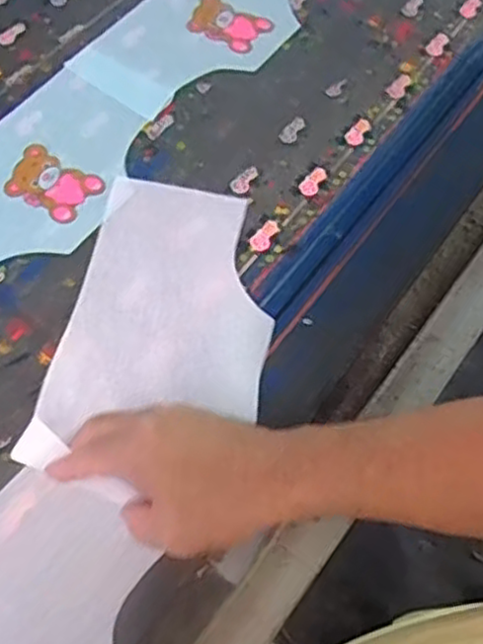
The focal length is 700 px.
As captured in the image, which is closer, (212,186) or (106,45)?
(212,186)

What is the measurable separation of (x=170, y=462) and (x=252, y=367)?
166 mm

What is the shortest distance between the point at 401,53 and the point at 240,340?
1.247 feet

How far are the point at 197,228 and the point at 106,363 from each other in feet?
0.492

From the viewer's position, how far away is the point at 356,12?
765mm

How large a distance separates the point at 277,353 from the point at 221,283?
0.244 feet

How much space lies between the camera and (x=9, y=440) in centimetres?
52.3

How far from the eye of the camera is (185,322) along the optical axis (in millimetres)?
563

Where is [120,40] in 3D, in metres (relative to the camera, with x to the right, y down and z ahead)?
(-0.128, -0.295, 0.726)

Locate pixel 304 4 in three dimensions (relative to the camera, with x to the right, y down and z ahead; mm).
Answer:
(69, -347, 763)

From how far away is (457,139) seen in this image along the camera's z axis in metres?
0.710

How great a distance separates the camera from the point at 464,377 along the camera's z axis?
1.765 meters

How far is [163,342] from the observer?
554mm

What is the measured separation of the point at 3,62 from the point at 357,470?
56.0 centimetres

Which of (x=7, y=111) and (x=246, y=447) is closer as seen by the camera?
(x=246, y=447)

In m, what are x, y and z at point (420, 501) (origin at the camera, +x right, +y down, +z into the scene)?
(0.102, 0.103, 0.407)

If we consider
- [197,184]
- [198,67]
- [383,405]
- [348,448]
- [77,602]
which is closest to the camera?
[348,448]

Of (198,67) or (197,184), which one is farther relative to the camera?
(198,67)

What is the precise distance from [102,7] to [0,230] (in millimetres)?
301

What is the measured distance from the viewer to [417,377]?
0.580 metres

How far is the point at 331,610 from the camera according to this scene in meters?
1.421

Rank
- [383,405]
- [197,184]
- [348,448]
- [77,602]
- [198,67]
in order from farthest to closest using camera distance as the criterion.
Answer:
[198,67]
[197,184]
[383,405]
[77,602]
[348,448]

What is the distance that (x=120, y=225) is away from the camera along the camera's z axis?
618mm
